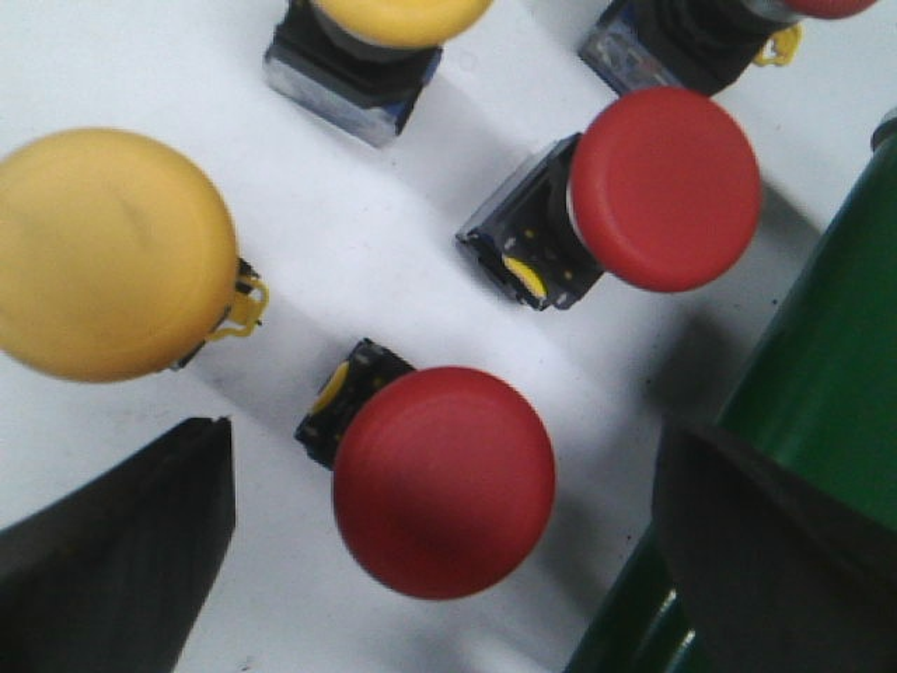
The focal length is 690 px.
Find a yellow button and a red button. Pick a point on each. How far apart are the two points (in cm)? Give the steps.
Yellow button: at (119, 241), depth ≈ 10.2 cm
Red button: at (443, 468), depth ≈ 11.4 cm
Offset in the image plane ≈ 6.0 cm
Depth offset = 11.4 − 10.2 = 1.2 cm
Total distance = √(offset in the image plane² + depth offset²) = √(6.0² + 1.2²) = 6.1 cm
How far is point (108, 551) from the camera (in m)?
0.073
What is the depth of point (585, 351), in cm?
20.4
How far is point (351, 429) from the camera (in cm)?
11.4
